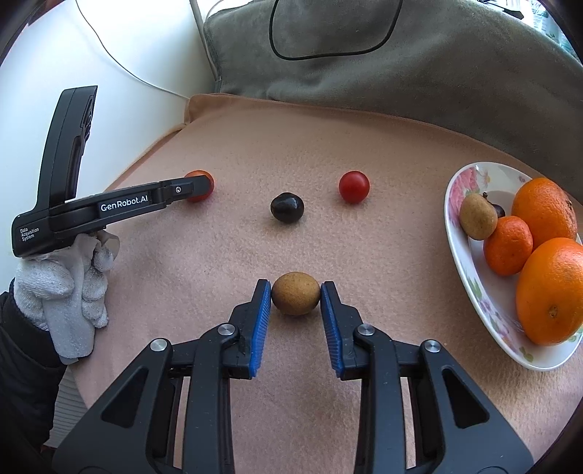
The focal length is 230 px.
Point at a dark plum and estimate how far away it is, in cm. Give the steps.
Location: (287, 206)
Edges: (276, 196), (299, 219)
Apparent span = √((299 - 276)² + (219 - 196)²) = 33 px
True span ≈ 2.4 cm
Distance from the camera = focal length · true span / apparent span = 230 · 2.4 / 33 = 16.7 cm
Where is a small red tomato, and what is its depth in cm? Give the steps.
Location: (353, 187)
Edges: (344, 174), (363, 200)
Apparent span = √((363 - 344)² + (200 - 174)²) = 32 px
True span ≈ 2.5 cm
Distance from the camera = focal length · true span / apparent span = 230 · 2.5 / 32 = 18.0 cm
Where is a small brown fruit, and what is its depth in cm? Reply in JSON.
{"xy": [296, 298], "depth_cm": 11.2}
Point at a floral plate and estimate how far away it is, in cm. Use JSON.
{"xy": [470, 263], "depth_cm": 10.7}
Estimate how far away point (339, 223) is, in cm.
16.6
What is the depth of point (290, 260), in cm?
15.5
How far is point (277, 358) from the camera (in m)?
0.11
